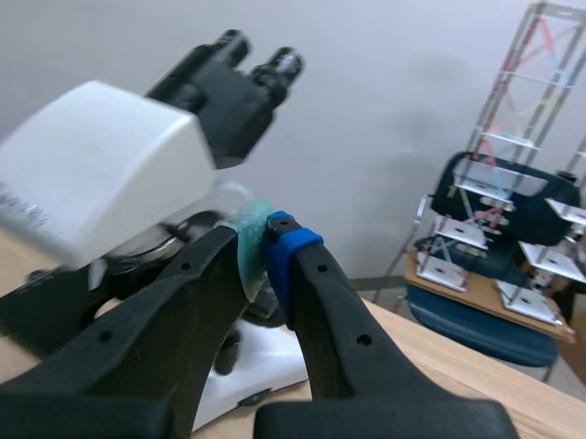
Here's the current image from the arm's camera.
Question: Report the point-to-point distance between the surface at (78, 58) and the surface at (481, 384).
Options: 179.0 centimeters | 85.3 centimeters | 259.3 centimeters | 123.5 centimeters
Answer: 123.5 centimeters

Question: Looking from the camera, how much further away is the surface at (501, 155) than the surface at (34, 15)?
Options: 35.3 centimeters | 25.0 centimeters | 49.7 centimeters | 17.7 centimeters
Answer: 25.0 centimeters

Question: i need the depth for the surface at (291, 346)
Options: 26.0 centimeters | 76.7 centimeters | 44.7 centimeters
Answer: 44.7 centimeters

